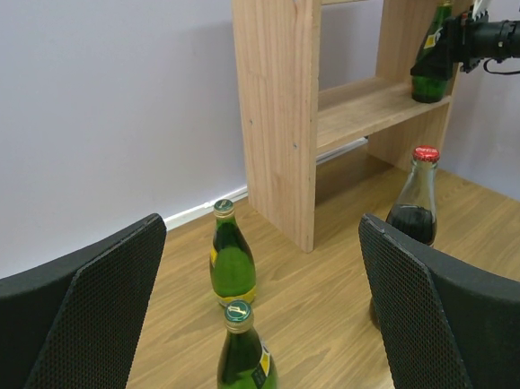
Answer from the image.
Operator: How much space is there between your fingertips and the red cap at (427, 153)? Answer in millimetres.
Robot: 284mm
Operator: whats the distance gripper tips -> the green bottle at (233, 272)
Answer in millimetres.
Robot: 378mm
